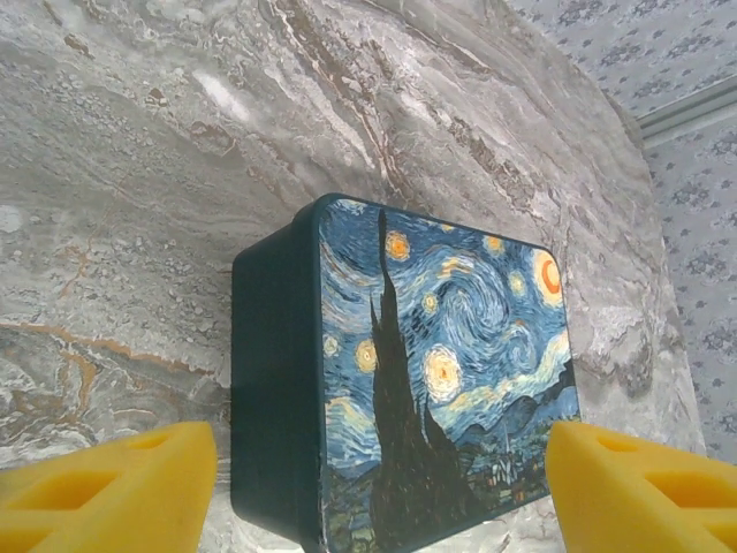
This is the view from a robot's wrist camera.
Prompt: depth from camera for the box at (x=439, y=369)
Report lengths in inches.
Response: It's 7.2 in away.

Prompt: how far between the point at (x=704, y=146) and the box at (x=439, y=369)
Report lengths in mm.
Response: Roughly 760 mm.

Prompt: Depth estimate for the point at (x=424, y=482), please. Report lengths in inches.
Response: Looks like 6.5 in.

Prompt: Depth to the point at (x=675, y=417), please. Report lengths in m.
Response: Maybe 0.554 m.

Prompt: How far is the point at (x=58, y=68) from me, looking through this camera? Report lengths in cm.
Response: I'd estimate 18.1 cm.

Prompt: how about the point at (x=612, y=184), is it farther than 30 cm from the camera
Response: yes

